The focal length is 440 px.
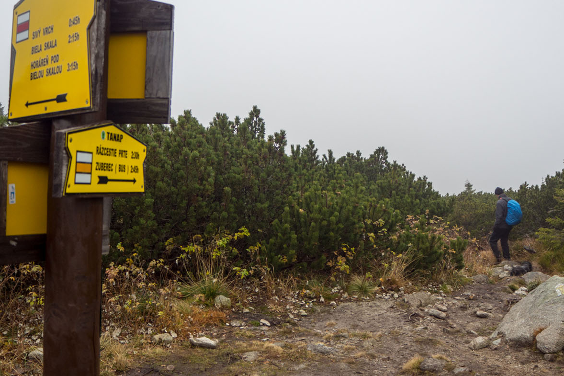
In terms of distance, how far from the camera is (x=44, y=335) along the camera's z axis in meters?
2.24

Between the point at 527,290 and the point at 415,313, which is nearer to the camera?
the point at 415,313

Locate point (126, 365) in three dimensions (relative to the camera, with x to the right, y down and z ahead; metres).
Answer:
(-1.44, 1.64, 4.15)

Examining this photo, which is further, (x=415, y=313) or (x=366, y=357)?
(x=415, y=313)

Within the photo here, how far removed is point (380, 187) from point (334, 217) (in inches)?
221

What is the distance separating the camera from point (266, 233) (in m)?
7.26

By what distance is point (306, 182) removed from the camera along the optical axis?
8381 mm

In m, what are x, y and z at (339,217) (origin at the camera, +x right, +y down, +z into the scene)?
(0.96, 0.50, 7.34)

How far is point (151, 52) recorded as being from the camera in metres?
2.43

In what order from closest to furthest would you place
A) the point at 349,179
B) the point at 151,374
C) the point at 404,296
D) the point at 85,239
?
the point at 85,239 < the point at 151,374 < the point at 404,296 < the point at 349,179

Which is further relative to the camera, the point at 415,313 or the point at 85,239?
the point at 415,313

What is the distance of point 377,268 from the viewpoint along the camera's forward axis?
794 centimetres

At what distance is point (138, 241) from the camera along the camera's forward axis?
588cm

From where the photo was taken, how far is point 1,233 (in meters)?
2.12

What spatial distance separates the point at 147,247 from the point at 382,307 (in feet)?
11.8

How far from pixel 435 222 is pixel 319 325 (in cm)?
651

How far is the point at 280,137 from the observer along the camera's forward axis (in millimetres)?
7968

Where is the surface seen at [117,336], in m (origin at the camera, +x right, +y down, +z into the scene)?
(-1.78, 1.60, 4.83)

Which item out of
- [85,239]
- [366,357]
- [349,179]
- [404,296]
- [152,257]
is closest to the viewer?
[85,239]

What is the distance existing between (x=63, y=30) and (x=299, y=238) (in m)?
5.24

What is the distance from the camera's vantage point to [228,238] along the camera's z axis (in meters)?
6.31

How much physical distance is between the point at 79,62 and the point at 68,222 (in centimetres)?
79

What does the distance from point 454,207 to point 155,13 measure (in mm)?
14613
